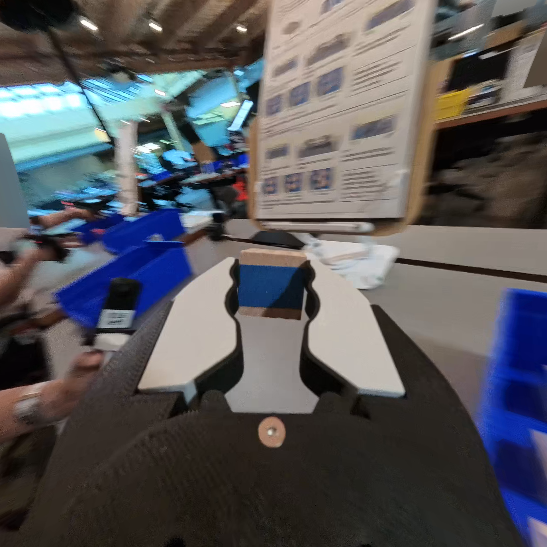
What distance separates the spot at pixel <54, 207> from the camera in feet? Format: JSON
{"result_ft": 14.8}

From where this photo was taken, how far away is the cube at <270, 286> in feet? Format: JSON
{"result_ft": 0.4}

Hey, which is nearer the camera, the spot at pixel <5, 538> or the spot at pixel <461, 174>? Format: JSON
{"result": "spot at pixel <5, 538>"}

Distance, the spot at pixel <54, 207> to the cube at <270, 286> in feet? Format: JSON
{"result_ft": 20.6}

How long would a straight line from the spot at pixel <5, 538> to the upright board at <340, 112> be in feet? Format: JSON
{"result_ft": 2.4}

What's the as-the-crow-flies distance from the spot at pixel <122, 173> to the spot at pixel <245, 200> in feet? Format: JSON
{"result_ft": 10.2}

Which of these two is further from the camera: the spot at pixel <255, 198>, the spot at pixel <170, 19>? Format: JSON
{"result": "spot at pixel <170, 19>"}

